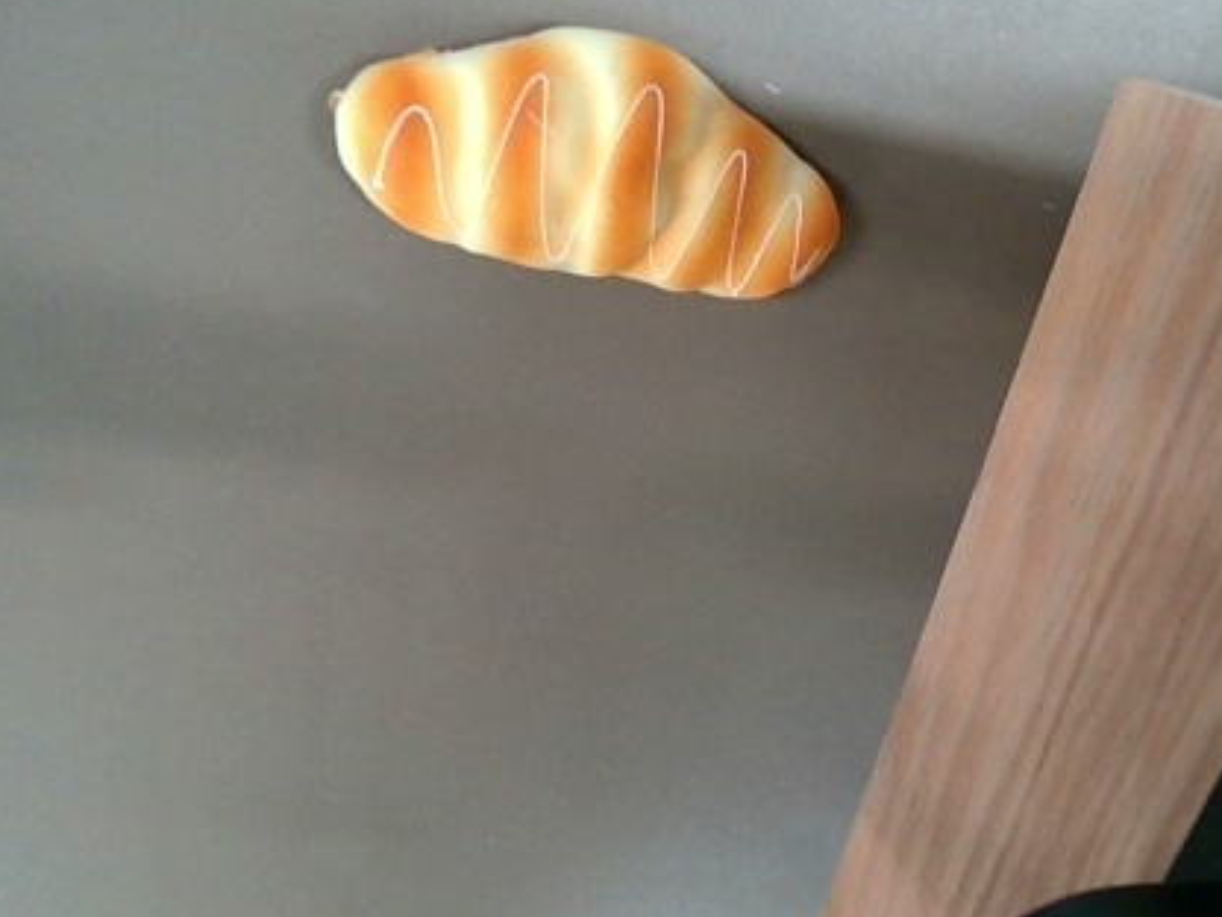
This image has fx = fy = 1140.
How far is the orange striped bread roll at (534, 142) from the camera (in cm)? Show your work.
True size: about 12.9 cm
Edges: (337, 110), (829, 192)
Apparent size = sqrt((829 - 337)^2 + (192 - 110)^2) = 499 px
Depth = focal length * true size / apparent size = 1140 * 12.9 / 499 = 29.5 cm
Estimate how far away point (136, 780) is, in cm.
38.5
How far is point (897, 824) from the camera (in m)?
0.219
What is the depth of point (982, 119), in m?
0.336
